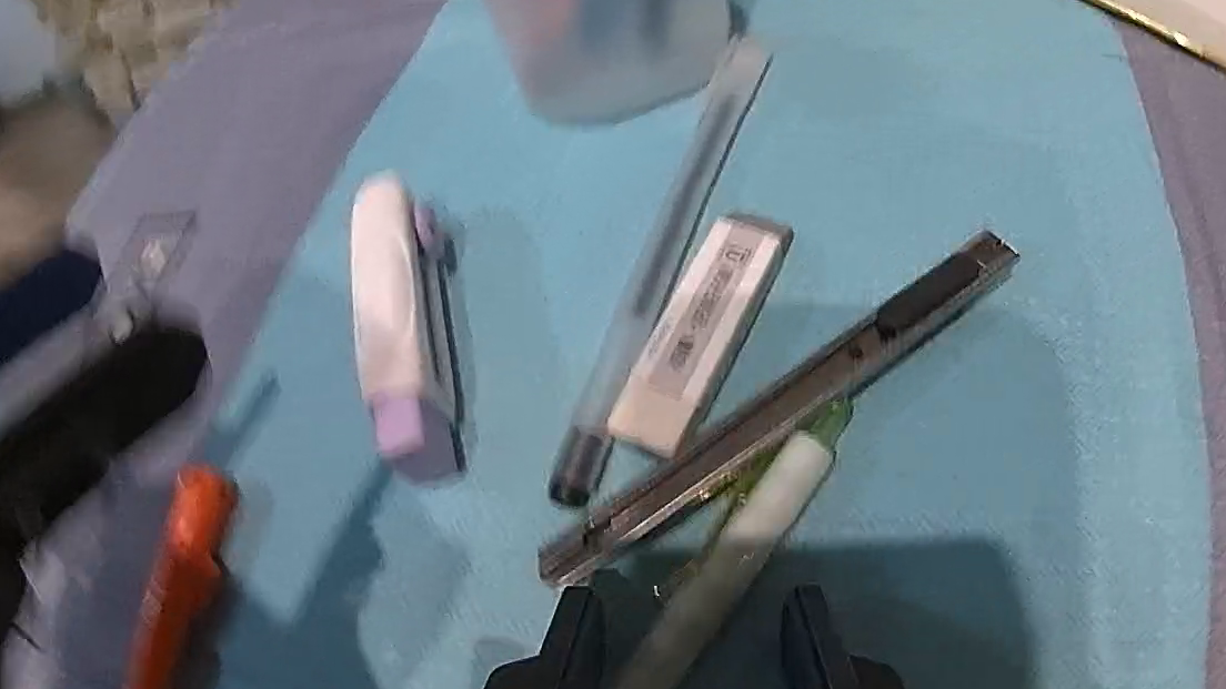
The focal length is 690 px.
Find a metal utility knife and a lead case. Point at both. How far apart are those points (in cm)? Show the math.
Metal utility knife: at (792, 403), depth ~ 13.3 cm
Lead case: at (703, 336), depth ~ 13.9 cm
Gap across the image ~ 2.2 cm
Depth gap = 13.9 - 13.3 = 0.6 cm
Straight-line distance = sqrt(gap across the image**2 + depth gap**2) = sqrt(2.2**2 + 0.6**2) = 2.3 cm
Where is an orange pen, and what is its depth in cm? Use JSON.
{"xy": [176, 594], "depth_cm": 12.7}
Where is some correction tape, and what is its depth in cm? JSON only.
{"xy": [398, 314], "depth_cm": 13.4}
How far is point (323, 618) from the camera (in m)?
0.132
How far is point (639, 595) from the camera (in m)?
0.130
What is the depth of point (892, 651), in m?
0.121
